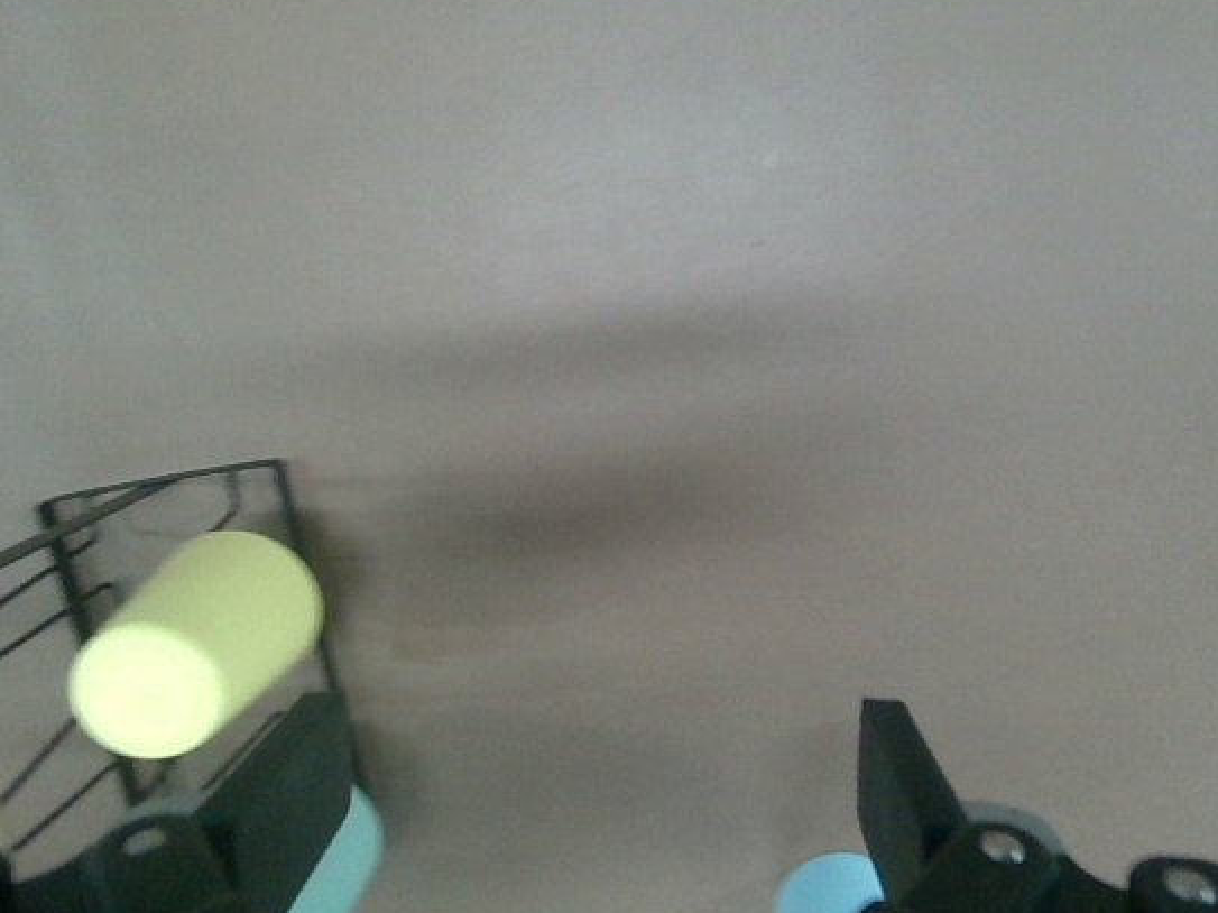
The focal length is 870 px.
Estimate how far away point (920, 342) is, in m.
0.47
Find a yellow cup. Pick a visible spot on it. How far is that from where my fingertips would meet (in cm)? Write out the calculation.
Where the fingertips would meet: pixel (612, 716), depth ≈ 16.4 cm
Yellow cup: pixel (196, 644), depth ≈ 33.2 cm
Forward = object depth - fingertip depth = 33.2 - 16.4 = 16.8 cm
Right of the fingertips ≈ -17.2 cm
Down from the fingertips ≈ 3.4 cm
Straight-line distance = sqrt(forward^2 + right^2 + down^2) = sqrt(16.8^2 + (-17.2)^2 + 3.4^2) = 24.3 cm
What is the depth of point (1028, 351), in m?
0.47
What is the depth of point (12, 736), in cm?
49.5
